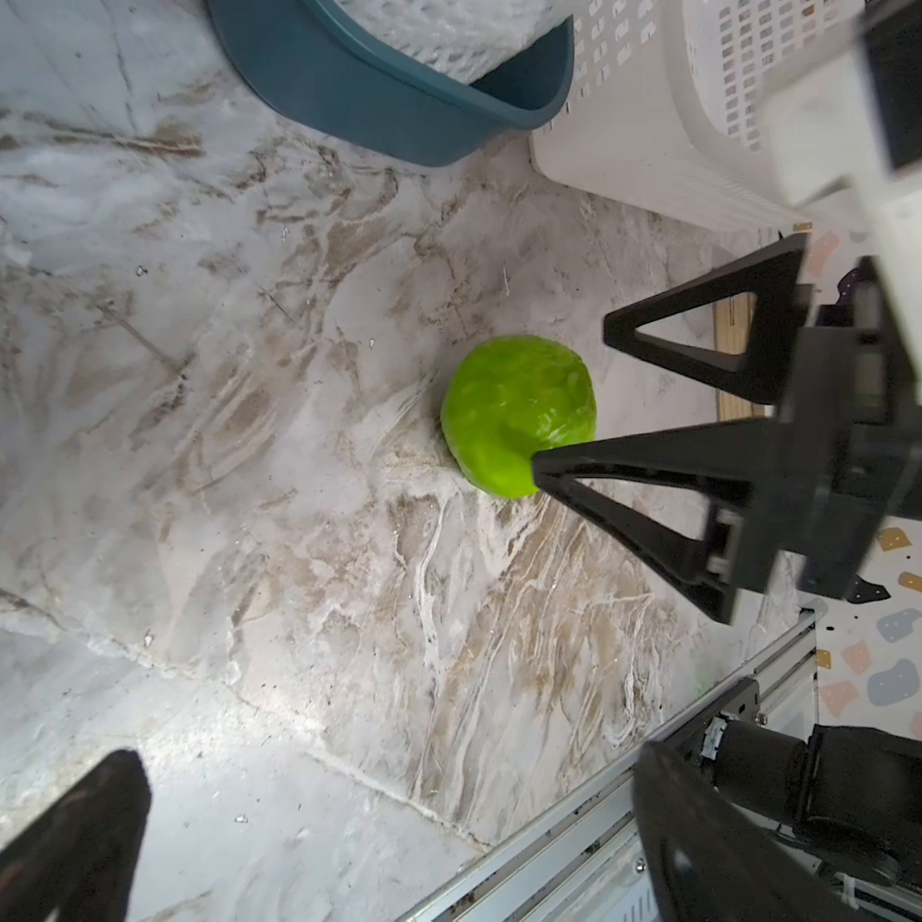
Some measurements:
Measured from the camera, the blue tub seen at (310, 62) is 0.184 m away.
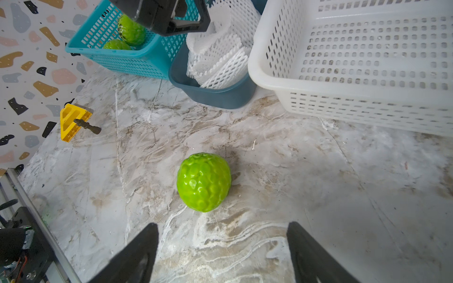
Measured from the camera, the white basket seen at (354, 61) is 0.241 m away.
